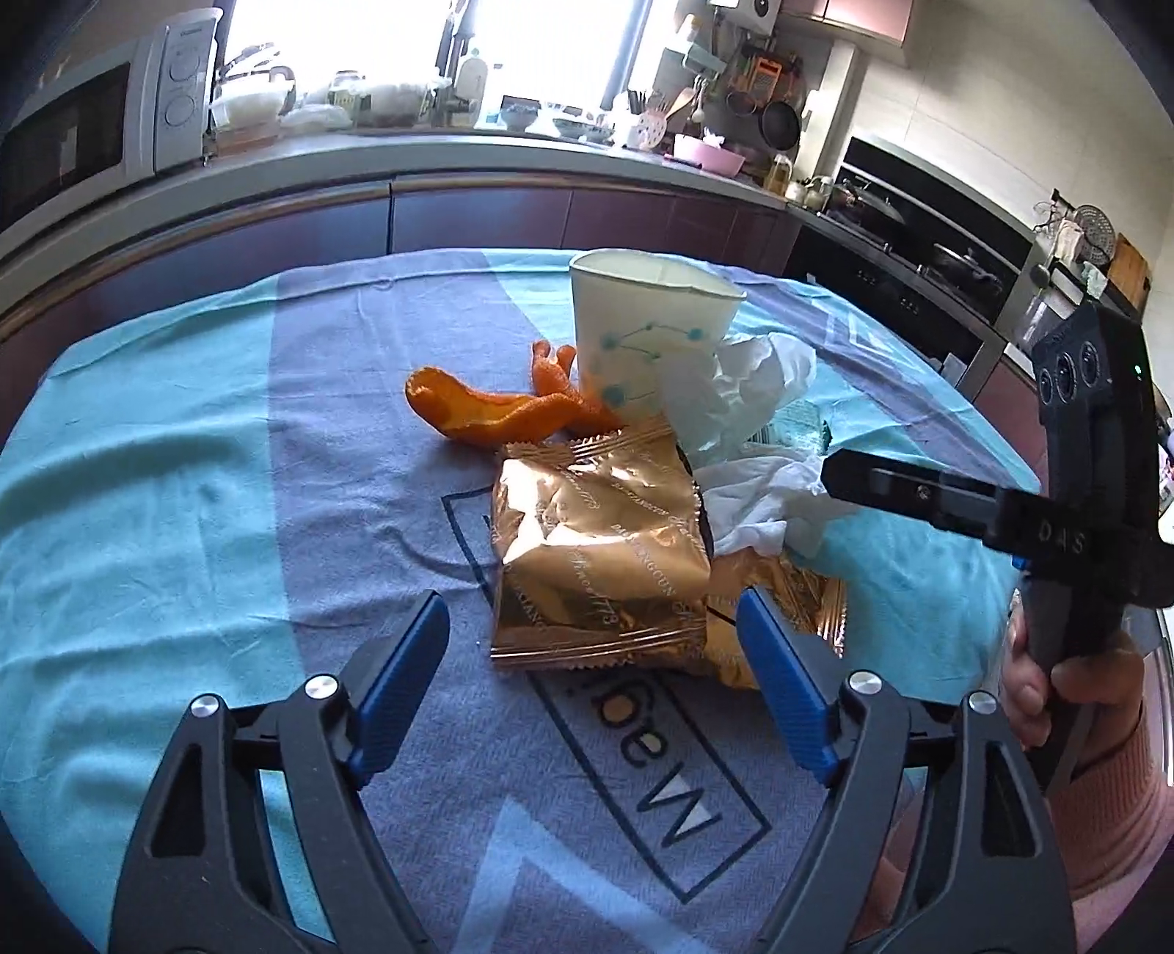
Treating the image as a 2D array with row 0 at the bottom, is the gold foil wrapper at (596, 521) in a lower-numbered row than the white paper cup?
yes
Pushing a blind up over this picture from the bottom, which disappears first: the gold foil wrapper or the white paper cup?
the gold foil wrapper
